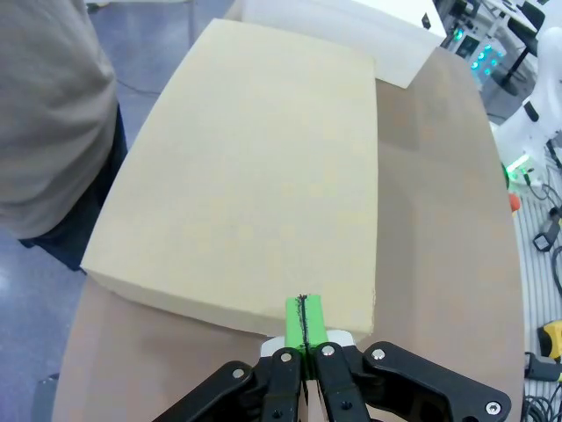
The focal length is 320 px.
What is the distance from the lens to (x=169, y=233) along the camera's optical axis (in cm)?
22.1

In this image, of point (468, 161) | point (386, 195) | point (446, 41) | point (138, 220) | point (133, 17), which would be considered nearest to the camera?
point (138, 220)

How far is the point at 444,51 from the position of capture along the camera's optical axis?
2.199 feet

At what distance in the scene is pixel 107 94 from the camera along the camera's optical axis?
1.361 ft

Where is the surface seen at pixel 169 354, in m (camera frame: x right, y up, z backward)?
(-0.116, -0.139, -0.287)

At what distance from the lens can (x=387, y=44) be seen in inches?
18.23

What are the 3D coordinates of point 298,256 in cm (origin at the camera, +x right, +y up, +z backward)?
(1.1, -2.9, -23.2)

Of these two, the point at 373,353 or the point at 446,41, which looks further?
the point at 446,41

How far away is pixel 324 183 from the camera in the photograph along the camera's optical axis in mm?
265

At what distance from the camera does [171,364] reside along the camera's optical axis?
28.3 cm

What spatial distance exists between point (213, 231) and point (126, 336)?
0.552 feet

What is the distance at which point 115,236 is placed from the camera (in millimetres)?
212

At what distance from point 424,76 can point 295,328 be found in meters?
0.64

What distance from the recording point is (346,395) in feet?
0.26

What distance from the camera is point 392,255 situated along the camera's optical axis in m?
0.39

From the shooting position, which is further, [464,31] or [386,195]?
[464,31]

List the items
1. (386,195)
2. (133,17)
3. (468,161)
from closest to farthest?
1. (386,195)
2. (468,161)
3. (133,17)

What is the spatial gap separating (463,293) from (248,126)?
349 mm

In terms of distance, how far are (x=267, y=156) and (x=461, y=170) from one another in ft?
1.25

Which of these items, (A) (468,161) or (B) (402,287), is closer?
(B) (402,287)

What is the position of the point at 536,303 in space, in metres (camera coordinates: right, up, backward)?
(0.582, -0.201, -0.550)

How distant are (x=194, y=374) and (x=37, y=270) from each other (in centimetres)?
127.8

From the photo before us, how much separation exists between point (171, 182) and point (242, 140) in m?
0.07
